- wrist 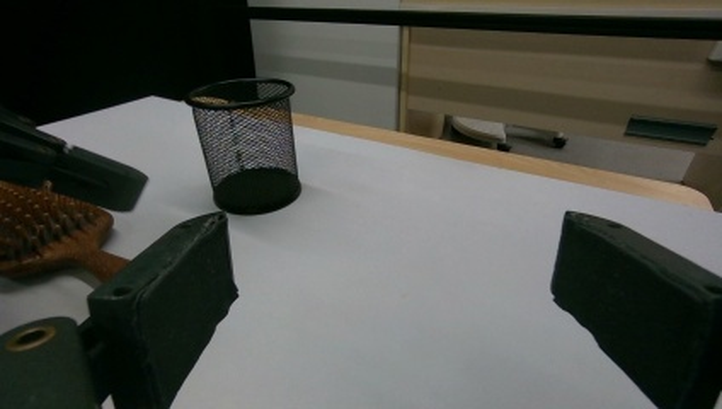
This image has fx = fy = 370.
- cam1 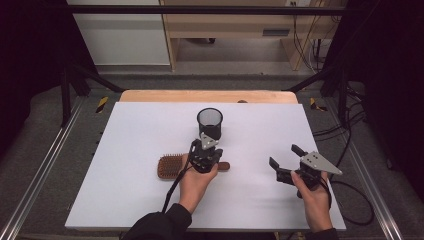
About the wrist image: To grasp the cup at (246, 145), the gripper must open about 7.6 centimetres.
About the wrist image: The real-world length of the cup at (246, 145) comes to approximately 12.6 centimetres.
